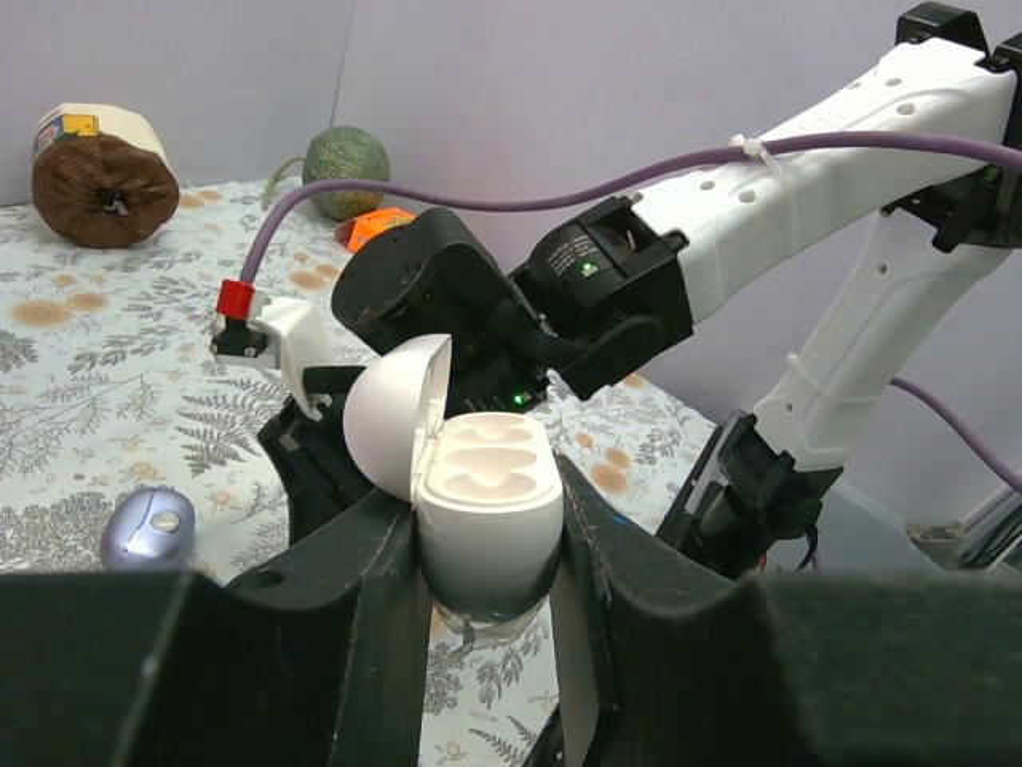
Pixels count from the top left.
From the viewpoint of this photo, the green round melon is 79.7 cm away.
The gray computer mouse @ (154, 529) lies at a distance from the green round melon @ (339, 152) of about 57.0 cm.
